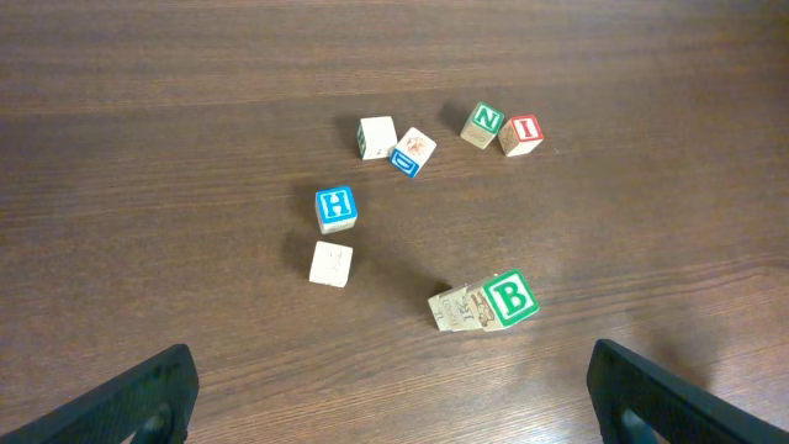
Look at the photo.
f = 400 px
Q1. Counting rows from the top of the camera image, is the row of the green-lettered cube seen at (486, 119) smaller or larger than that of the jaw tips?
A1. smaller

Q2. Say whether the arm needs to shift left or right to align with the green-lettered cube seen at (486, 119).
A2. right

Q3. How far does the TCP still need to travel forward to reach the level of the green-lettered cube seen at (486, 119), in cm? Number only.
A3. 34.4

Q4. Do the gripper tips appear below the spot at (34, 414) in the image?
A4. no

